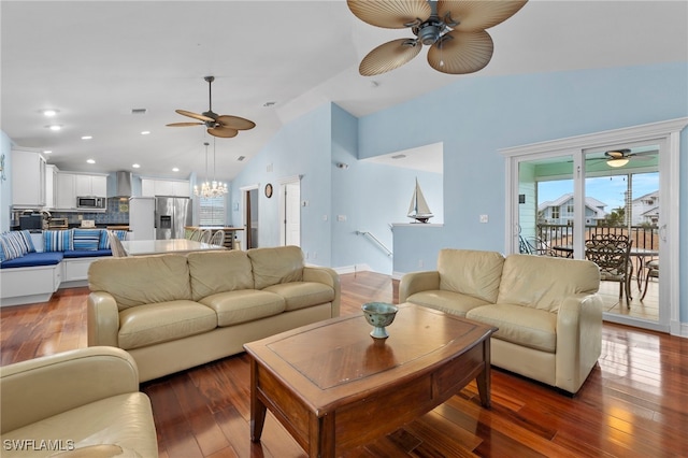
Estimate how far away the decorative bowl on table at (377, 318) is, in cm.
176.0
